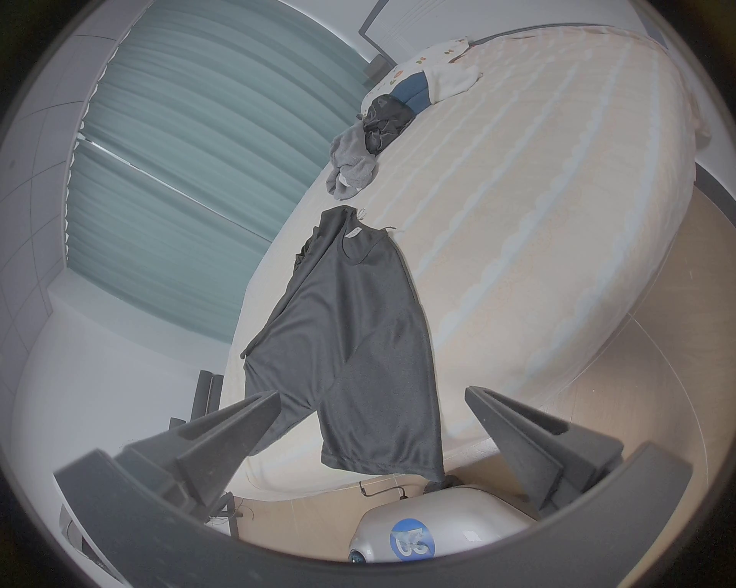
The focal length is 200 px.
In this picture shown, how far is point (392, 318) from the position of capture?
214 mm

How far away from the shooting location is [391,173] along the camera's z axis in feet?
1.22

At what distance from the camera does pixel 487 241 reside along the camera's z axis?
0.546ft

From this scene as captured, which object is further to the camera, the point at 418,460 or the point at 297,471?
the point at 297,471

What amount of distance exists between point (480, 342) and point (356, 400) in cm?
14.0

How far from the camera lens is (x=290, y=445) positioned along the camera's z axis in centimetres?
25.9

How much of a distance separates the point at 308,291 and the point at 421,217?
10.85 inches

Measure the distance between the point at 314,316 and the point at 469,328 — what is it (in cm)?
27.1

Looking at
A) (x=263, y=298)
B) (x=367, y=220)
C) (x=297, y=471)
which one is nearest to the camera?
(x=297, y=471)

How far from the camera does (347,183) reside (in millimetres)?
460

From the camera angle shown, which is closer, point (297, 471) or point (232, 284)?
point (297, 471)

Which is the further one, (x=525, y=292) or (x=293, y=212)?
(x=293, y=212)

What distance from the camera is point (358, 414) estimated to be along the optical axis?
7.49 inches

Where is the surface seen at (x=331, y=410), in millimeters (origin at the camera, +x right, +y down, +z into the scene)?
(-44, 144, 222)

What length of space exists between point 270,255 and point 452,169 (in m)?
1.14

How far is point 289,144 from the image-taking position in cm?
123.7

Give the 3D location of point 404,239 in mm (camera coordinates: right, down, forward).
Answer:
(50, -74, 260)

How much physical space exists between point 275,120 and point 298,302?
1.55 metres

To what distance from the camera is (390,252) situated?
263 millimetres

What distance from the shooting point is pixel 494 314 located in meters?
0.14

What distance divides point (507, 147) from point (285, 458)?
0.56 meters

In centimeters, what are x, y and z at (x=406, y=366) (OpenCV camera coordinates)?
(3.6, 6.6, 17.6)

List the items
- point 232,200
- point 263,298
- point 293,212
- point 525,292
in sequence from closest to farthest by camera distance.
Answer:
point 525,292
point 263,298
point 293,212
point 232,200
